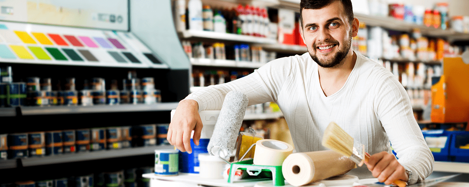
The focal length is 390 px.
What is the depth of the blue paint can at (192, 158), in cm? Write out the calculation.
Edges: (192, 138), (192, 173)
Actual size ≈ 13.0 cm
Size in the image = 173 - 138 = 35 px
Depth = focal length · actual size / size in the image = 390 · 13.0 / 35 = 144.9 cm
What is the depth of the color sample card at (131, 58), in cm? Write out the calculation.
Edges: (122, 52), (140, 62)
Actual size ≈ 17.3 cm
Size in the image = √((140 - 122)² + (62 - 52)²) = 21 px
Depth = focal length · actual size / size in the image = 390 · 17.3 / 21 = 321.3 cm
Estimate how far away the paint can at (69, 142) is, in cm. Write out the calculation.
Edges: (69, 129), (69, 153)
Actual size ≈ 15.9 cm
Size in the image = 153 - 129 = 24 px
Depth = focal length · actual size / size in the image = 390 · 15.9 / 24 = 258.4 cm
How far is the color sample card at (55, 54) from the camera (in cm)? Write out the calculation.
Edges: (44, 47), (67, 60)
Actual size ≈ 18.3 cm
Size in the image = √((67 - 44)² + (60 - 47)²) = 26 px
Depth = focal length · actual size / size in the image = 390 · 18.3 / 26 = 274.5 cm
